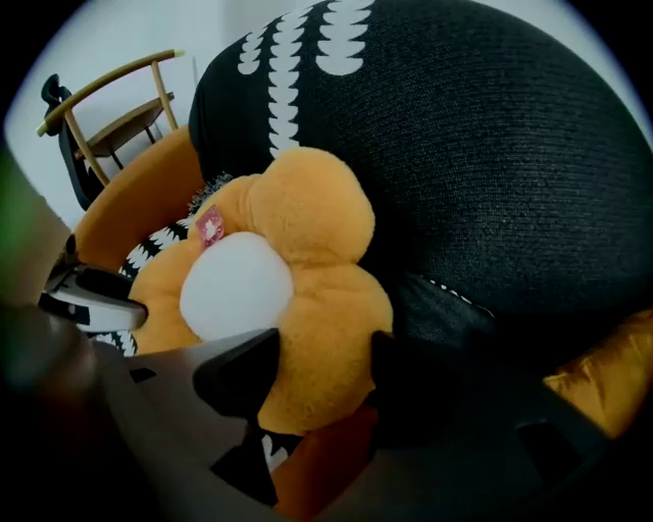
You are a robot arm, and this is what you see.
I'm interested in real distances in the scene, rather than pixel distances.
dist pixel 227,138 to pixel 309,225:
0.232 meters.
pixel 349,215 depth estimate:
0.102 meters.
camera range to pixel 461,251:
0.108 meters.
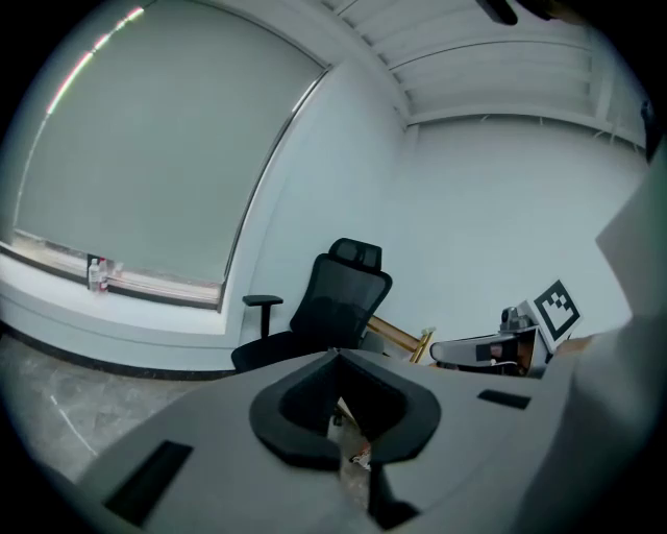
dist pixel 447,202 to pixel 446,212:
0.085 meters.
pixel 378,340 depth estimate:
0.599 meters.
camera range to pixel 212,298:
0.896 meters.
